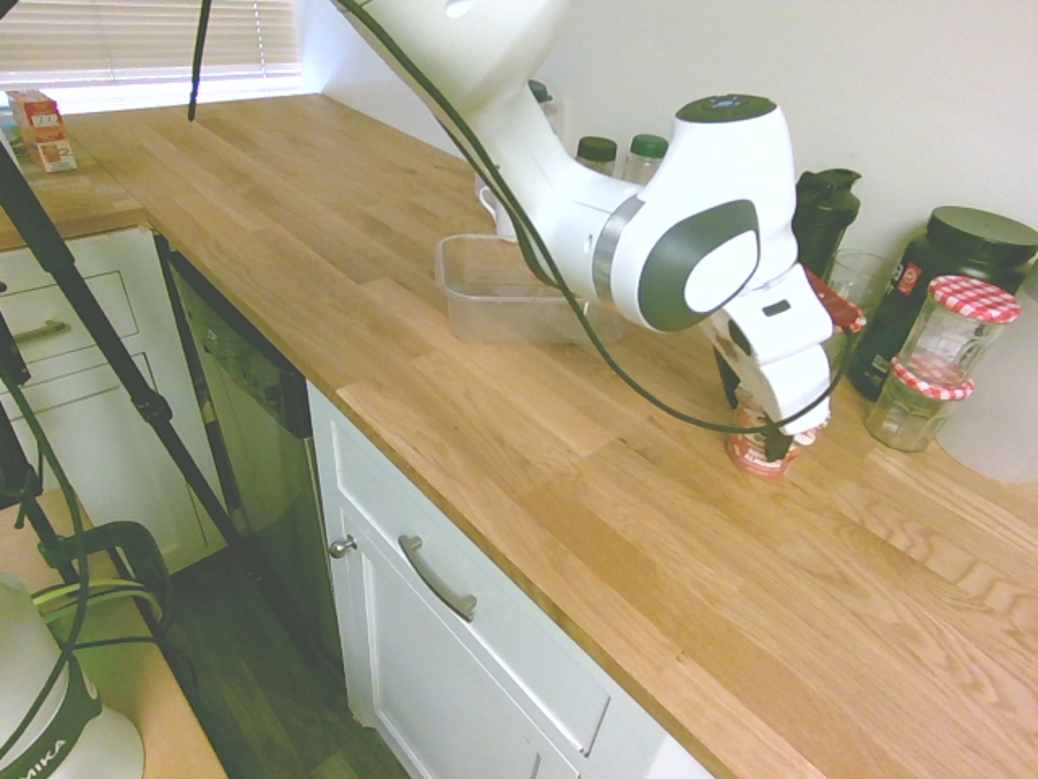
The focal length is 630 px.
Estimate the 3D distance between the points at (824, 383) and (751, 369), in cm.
6.6
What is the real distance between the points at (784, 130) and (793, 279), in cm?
11.9
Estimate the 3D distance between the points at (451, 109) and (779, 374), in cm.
31.4
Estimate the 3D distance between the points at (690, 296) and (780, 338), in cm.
10.2
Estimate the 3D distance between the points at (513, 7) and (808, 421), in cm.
38.5
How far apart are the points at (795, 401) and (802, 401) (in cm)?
0.5
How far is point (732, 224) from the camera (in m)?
0.419
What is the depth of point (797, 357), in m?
0.492
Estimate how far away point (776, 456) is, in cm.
61.0
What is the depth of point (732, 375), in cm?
66.0
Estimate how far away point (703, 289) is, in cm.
42.9
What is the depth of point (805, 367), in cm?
49.0
